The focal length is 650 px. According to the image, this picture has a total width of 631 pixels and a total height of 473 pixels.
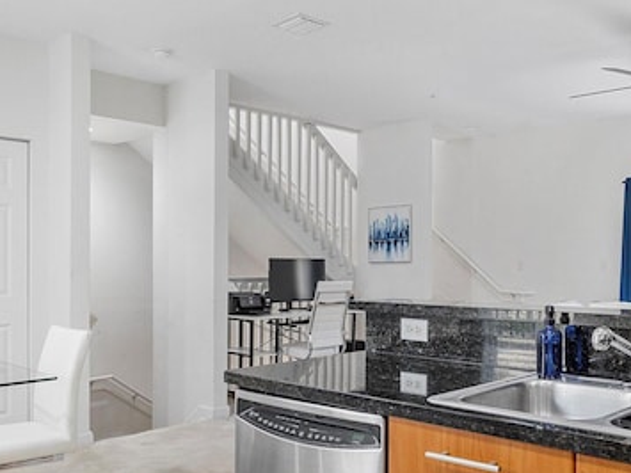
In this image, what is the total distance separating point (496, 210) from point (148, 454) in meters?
5.04

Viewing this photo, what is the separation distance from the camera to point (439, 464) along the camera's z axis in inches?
56.8

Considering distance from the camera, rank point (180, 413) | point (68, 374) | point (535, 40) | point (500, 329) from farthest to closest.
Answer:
point (180, 413)
point (535, 40)
point (68, 374)
point (500, 329)

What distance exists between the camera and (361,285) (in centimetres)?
759

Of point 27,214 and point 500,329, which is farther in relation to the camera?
point 27,214

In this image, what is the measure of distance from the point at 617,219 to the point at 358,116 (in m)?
2.97

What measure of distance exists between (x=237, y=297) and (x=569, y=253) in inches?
144

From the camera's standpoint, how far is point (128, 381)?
22.8ft

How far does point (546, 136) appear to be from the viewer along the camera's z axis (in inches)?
285

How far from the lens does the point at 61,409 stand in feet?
10.1

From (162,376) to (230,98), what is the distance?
2.56 metres

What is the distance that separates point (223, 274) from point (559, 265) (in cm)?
396

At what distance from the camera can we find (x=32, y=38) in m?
4.75

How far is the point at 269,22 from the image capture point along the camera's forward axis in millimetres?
4265

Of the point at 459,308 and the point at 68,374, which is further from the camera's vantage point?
the point at 68,374

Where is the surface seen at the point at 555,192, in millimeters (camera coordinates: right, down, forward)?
(2729, -497, 7166)

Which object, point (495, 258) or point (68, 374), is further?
point (495, 258)

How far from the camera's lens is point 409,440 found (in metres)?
1.50

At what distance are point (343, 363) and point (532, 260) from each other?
5734 millimetres

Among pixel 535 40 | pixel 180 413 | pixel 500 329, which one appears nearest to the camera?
pixel 500 329

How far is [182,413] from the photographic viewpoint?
17.8 ft

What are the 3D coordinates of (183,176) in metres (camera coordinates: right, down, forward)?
(-1.05, -0.48, 5.55)

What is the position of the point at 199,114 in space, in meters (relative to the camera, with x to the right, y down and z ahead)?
(-0.90, -0.97, 5.45)
